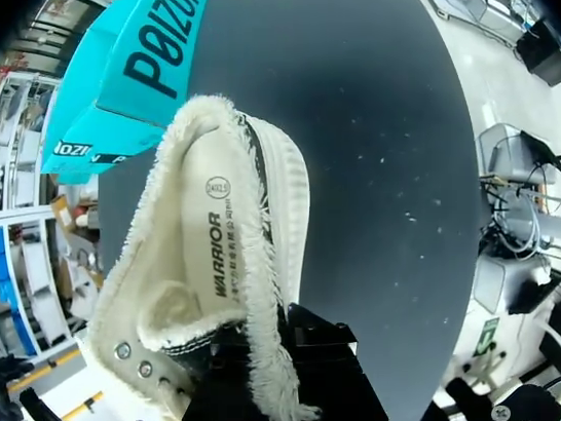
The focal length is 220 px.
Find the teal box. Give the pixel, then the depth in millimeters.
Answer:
(138, 69), 180 millimeters

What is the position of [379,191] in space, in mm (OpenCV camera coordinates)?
(107, -22, 218)

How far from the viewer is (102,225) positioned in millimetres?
357

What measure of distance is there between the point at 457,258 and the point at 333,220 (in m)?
0.16

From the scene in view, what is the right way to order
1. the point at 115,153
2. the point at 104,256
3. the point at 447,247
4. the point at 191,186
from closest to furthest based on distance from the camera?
the point at 191,186, the point at 447,247, the point at 115,153, the point at 104,256

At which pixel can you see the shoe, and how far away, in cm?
(217, 273), 9.9 cm

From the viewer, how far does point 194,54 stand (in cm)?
28.0

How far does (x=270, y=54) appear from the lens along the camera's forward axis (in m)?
0.25

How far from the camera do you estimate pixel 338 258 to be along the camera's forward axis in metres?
0.23

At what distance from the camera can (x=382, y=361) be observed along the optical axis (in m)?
0.21

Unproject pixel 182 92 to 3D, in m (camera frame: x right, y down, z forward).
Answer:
(-0.147, -0.181, 0.270)

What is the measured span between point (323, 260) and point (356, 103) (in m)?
0.19

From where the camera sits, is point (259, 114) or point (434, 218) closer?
point (434, 218)

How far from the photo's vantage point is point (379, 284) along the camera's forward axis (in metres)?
0.22

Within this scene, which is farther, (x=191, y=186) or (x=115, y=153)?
(x=115, y=153)

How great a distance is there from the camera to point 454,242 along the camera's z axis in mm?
192

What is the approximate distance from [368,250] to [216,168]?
187mm

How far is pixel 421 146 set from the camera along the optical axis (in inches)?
7.95

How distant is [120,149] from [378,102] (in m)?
0.37
